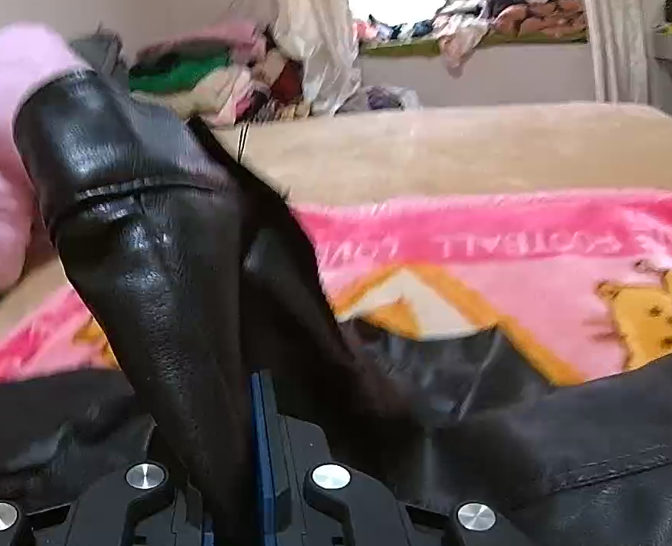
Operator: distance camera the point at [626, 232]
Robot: 0.51 meters
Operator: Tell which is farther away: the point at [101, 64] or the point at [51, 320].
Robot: the point at [101, 64]
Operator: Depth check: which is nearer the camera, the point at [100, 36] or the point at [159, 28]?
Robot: the point at [100, 36]
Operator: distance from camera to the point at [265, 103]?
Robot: 2.07 meters
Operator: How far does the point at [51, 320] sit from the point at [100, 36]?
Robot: 1.92 meters
